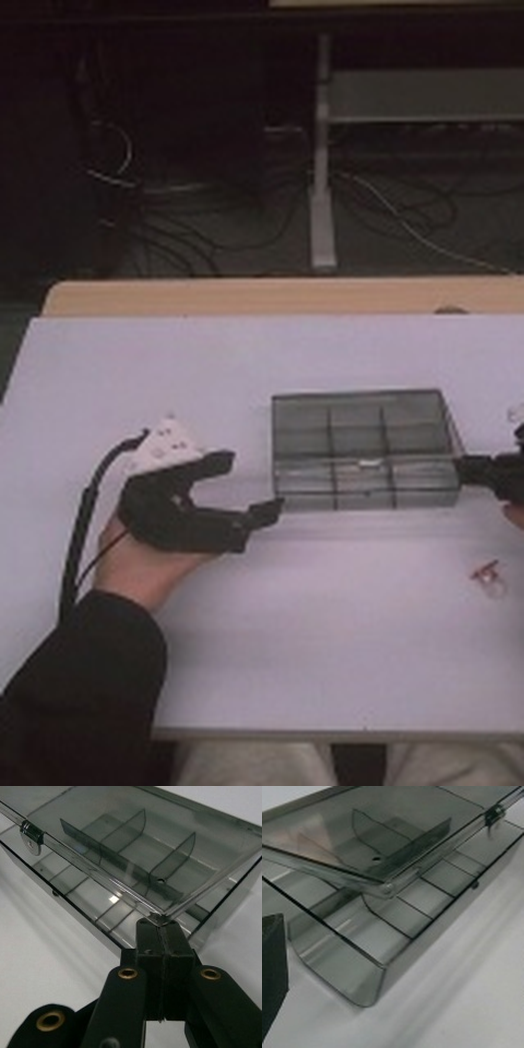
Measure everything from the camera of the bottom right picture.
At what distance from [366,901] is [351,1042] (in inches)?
3.88

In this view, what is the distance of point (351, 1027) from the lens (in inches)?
6.68

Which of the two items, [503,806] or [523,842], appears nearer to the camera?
[503,806]

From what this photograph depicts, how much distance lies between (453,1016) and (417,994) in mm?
22

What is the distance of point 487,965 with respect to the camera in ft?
0.710

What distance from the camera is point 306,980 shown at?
0.183 meters

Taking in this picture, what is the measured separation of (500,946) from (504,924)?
0.93 inches

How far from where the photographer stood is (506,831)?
0.265m

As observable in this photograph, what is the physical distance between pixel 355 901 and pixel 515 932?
115 mm

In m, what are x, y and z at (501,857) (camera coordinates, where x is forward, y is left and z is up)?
(0.223, -0.071, 0.039)

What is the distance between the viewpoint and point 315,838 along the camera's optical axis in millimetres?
195

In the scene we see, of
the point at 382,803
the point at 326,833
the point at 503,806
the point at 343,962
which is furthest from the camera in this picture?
the point at 382,803

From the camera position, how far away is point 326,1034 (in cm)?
16.4

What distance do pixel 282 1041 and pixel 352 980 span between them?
44mm

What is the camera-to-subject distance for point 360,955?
5.70 inches

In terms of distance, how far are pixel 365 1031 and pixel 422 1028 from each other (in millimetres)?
30

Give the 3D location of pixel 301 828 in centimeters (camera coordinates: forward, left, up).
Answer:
(20.2, 5.6, 5.4)

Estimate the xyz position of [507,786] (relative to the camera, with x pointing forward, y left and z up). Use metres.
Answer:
(0.245, -0.083, 0.094)

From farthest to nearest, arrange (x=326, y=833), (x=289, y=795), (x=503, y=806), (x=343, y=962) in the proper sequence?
(x=289, y=795) > (x=503, y=806) > (x=326, y=833) > (x=343, y=962)

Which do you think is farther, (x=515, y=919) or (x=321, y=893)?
(x=515, y=919)

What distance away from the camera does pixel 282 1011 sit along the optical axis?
168 millimetres

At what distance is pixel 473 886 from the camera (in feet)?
0.648

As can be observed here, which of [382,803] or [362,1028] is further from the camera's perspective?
[382,803]
